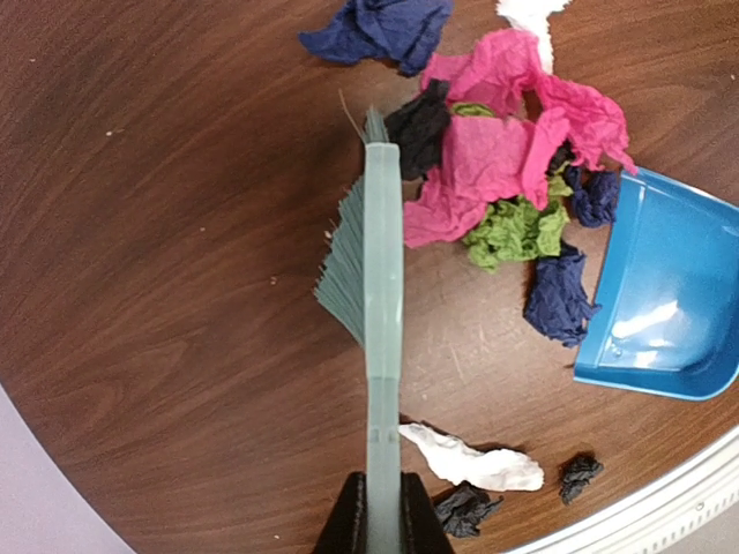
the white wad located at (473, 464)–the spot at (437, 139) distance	19 cm.
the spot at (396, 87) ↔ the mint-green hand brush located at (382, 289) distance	13 cm.
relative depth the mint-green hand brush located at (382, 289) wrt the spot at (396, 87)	-8 cm.
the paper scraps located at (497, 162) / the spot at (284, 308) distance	13 cm.
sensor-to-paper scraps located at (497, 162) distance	15 cm.
